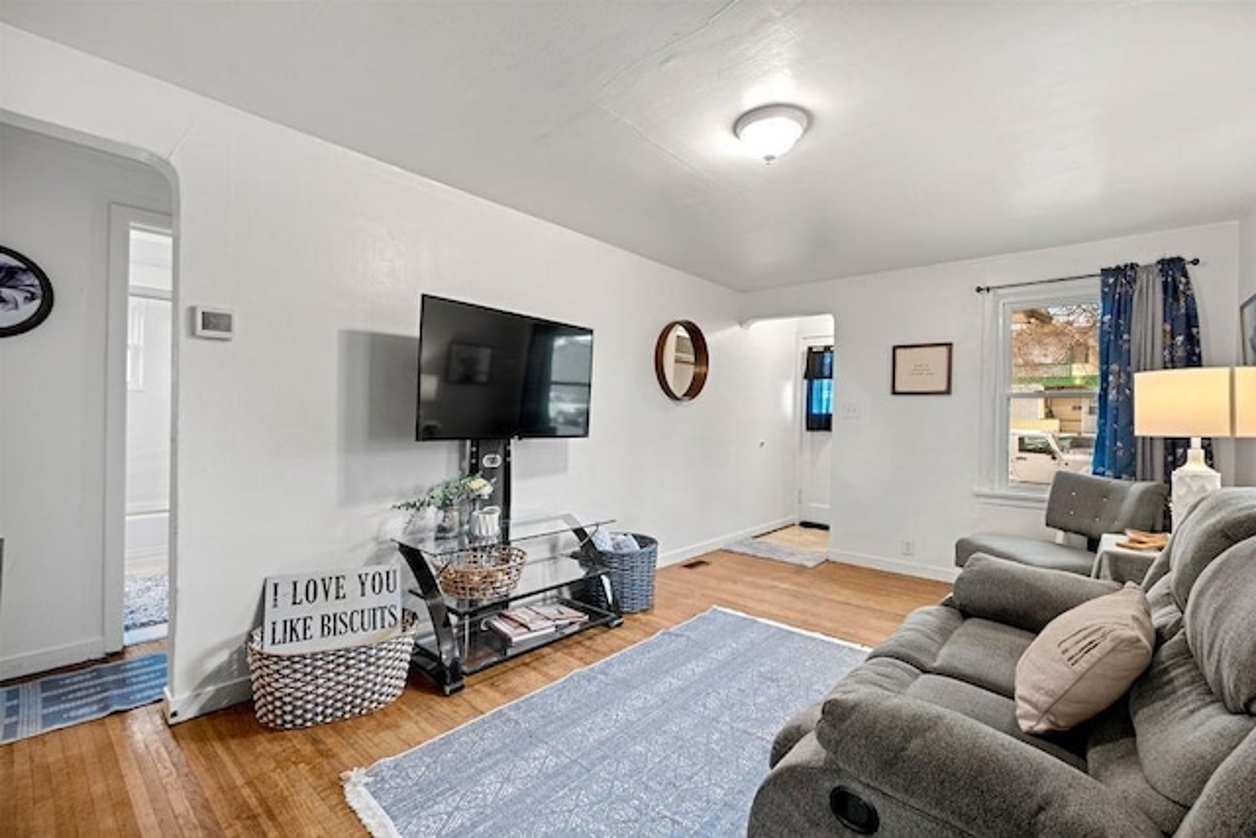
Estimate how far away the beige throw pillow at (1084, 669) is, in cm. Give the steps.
Opposite edges: (1014, 700), (1156, 630)
Physical size: about 33.2 cm
Apparent size = sqrt((1156 - 1014)^2 + (700 - 630)^2) = 158 px
Focal length: about 560 px
Distance from the camera = focal length * physical size / apparent size = 560 * 33.2 / 158 = 117.7 cm
